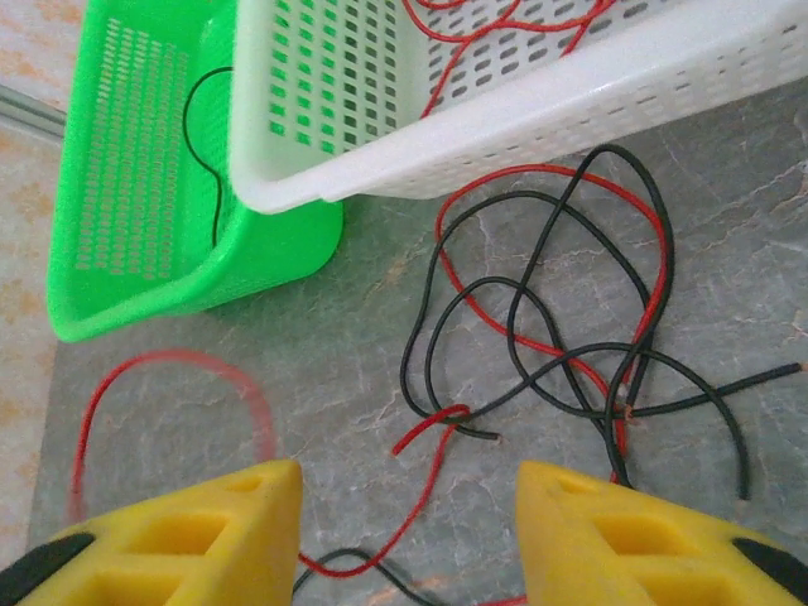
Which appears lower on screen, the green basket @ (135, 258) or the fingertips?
In the photo, the fingertips appear lower than the green basket @ (135, 258).

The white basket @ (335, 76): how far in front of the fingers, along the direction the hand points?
8.9 in or so.

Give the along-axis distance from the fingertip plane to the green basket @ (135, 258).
12.6 in forward.

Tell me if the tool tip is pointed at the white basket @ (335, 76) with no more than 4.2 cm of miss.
nope

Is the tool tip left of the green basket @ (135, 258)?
nope

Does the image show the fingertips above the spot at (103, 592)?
Yep.

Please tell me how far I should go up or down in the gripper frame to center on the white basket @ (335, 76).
Go 2.5 in up.

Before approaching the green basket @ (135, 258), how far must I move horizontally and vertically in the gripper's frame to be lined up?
You'd move 9.1 in left and 3.1 in down.

